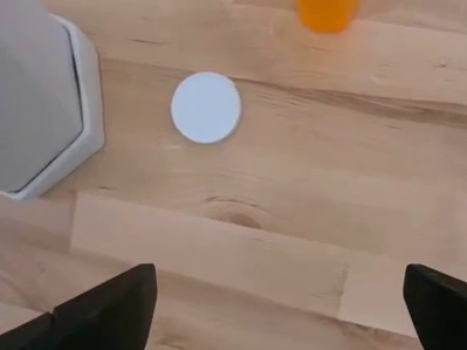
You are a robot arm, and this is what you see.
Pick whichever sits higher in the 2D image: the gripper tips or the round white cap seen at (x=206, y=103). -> The round white cap seen at (x=206, y=103).
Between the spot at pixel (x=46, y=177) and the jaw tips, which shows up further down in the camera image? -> The jaw tips.
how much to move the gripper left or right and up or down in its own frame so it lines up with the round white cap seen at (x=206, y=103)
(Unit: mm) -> 38 millimeters left; 36 millimeters up.
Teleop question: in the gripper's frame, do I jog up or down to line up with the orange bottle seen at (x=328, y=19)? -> Up.
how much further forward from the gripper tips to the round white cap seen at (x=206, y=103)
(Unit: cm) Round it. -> 16 centimeters.
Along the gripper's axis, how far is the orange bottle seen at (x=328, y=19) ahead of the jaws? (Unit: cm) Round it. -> 15 centimeters.
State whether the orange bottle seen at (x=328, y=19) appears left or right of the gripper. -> Right.
